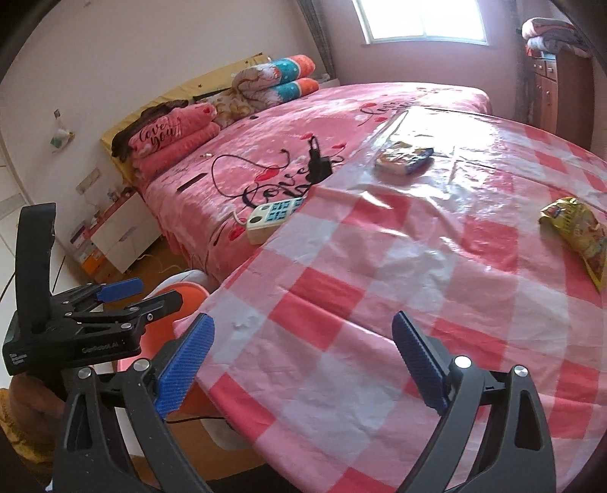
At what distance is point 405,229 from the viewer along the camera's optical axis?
7.60 inches

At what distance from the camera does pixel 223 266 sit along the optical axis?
0.468m

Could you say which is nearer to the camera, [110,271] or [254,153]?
[254,153]

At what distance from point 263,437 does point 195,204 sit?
2.194 ft

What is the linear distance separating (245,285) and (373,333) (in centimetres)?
12.1

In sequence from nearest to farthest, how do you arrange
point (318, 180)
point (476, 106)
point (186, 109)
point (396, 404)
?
point (396, 404) < point (318, 180) < point (476, 106) < point (186, 109)

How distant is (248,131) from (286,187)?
0.865 metres

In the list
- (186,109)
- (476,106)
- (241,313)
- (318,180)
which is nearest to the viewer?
(241,313)

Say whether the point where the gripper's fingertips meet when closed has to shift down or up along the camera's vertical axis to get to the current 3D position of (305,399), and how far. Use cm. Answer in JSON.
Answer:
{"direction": "down", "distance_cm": 5.6}

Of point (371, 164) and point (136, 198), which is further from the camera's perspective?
point (136, 198)

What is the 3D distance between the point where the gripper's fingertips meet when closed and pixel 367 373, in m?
0.053

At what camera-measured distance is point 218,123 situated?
149.3 centimetres

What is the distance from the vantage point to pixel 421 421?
0.308 feet

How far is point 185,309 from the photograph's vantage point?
14.25 inches

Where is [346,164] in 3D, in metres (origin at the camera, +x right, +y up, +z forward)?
(0.055, 0.119, 0.301)

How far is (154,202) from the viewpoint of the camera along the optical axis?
1.030m

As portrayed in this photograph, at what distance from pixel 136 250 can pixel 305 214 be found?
170.5 centimetres

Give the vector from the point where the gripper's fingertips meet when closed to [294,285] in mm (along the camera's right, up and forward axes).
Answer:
(-11, 8, 60)

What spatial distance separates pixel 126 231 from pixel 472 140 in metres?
1.863

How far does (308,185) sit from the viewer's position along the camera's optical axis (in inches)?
19.59

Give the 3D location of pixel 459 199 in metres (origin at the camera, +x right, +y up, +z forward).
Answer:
(0.155, 0.052, 0.194)

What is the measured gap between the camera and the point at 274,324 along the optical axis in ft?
0.559

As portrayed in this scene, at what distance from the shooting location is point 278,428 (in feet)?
0.378

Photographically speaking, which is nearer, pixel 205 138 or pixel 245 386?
pixel 245 386

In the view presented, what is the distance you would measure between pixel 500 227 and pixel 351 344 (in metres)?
0.169

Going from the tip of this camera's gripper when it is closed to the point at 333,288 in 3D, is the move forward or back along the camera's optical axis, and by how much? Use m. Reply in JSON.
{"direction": "forward", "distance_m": 0.047}

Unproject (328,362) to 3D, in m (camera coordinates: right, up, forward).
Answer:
(0.015, -0.072, 0.138)
